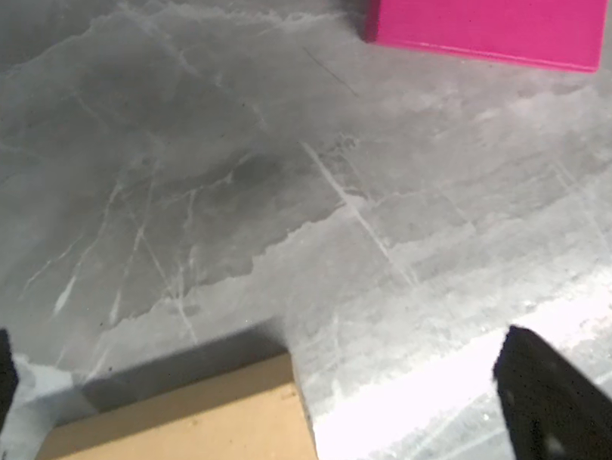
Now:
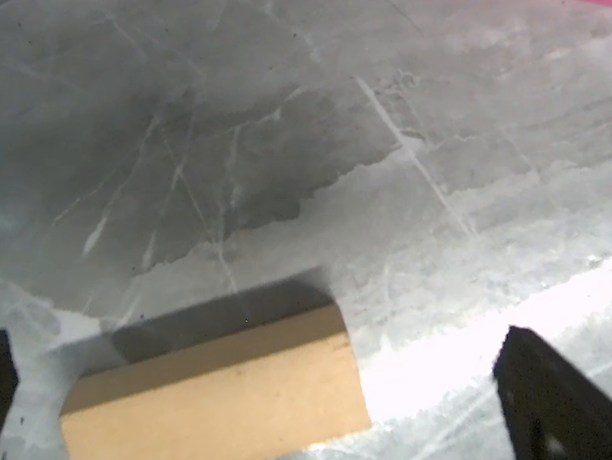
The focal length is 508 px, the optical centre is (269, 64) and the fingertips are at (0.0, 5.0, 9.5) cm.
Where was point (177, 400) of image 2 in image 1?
[139, 449]
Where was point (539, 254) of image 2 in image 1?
[477, 301]
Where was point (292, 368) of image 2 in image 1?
[243, 417]
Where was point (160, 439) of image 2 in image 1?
out of view
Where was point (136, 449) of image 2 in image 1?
out of view
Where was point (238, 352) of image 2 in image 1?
[198, 401]
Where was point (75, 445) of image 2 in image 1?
out of view
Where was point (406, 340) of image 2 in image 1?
[356, 384]
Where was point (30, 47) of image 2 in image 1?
[2, 123]
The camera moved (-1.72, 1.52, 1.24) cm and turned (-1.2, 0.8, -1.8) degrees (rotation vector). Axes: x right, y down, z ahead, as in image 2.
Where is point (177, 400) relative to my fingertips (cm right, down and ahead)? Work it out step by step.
Match in image 1: (139, 449)
Lens distortion: small
Corrected for the turn = (139, 449) rotated by (1.2, -0.8, 1.8) degrees = (122, 430)
Disparity in x = 122 - 177 = -55 px
Pixels from centre = 122 - 269 = -147 px
Depth = (focal length * move right - pixels from centre * move ahead) / disparity = (508 * (-1.72) - (-147) * 1.24) / (-55) = (-873.76 - (-182.28)) / (-55) = -691.48 / (-55) = 12.6 cm
Right of the camera ~ -2.3 cm
Down from the camera ~ 7.8 cm
From the fingertips = (right, down, depth) - fingertips = (-2.3, 7.8, 12.6) - (0.0, 5.0, 9.5) = (-2.3, 2.8, 3.1) cm
Between the fingers? no
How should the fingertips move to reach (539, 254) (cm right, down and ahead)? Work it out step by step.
Match in image 1: (477, 301)
Lens distortion: small
Corrected for the turn = (477, 301) rotated by (1.2, -0.8, 1.8) degrees = (460, 293)
Disparity in x = 460 - 539 = -79 px
Pixels from centre = 460 - 269 = 191 px
Depth = (focal length * move right - pixels from centre * move ahead) / disparity = (508 * (-1.72) - 191 * 1.24) / (-79) = (-873.76 - 236.84) / (-79) = -1110.6 / (-79) = 14.1 cm
Right of the camera ~ 7.5 cm
Down from the camera ~ 4.9 cm
From the fingertips = (right, down, depth) - fingertips = (7.5, 4.9, 14.1) - (0.0, 5.0, 9.5) = (7.5, -0.1, 4.6) cm
Between the fingers? no
